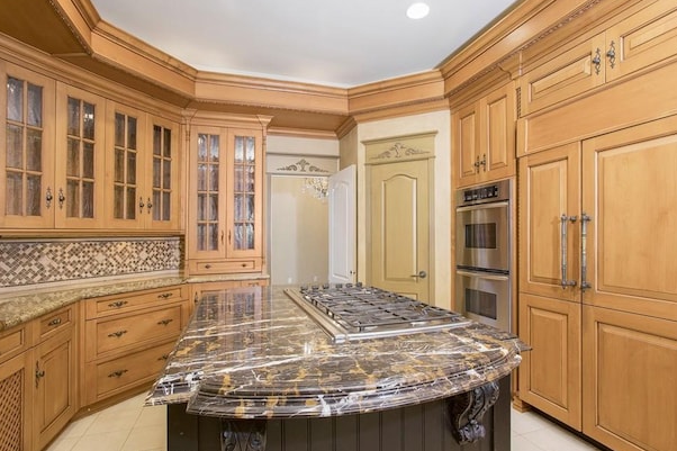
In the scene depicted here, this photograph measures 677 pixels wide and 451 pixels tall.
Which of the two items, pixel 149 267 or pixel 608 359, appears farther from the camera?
pixel 149 267

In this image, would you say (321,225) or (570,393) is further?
(321,225)

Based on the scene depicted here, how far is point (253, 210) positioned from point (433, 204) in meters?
1.80

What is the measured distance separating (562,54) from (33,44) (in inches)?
129

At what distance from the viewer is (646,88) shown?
5.79ft

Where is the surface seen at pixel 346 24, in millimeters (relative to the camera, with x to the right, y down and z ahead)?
(62, -1451, 2659)

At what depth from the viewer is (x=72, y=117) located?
105 inches

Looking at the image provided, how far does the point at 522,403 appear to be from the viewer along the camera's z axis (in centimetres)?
251

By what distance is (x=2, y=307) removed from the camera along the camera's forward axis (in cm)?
208

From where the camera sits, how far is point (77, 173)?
2.69m

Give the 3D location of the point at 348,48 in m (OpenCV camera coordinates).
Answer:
(0.08, -1.44, 3.01)

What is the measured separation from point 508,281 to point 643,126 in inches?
48.3

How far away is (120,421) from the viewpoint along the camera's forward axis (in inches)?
97.5

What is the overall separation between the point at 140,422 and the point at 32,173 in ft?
5.85

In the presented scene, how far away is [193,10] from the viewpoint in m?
2.49

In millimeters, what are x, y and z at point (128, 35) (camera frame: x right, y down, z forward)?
(-1520, -1377, 2687)

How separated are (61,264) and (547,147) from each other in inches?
142

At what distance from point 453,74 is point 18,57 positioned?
3084mm

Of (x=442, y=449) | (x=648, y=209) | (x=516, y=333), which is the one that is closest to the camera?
(x=442, y=449)

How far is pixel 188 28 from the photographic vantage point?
8.87ft

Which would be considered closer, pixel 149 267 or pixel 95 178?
pixel 95 178

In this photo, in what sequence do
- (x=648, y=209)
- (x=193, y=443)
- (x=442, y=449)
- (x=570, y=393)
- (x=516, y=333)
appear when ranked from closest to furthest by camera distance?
(x=193, y=443), (x=442, y=449), (x=648, y=209), (x=570, y=393), (x=516, y=333)

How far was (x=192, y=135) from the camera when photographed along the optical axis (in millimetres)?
3587
